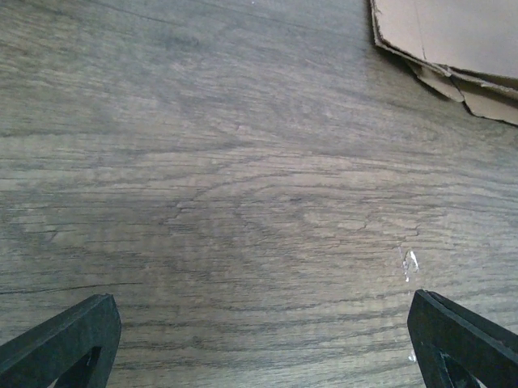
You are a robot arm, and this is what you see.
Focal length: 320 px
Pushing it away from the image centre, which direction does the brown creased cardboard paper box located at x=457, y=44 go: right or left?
right
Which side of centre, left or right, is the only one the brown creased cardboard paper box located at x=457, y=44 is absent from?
left
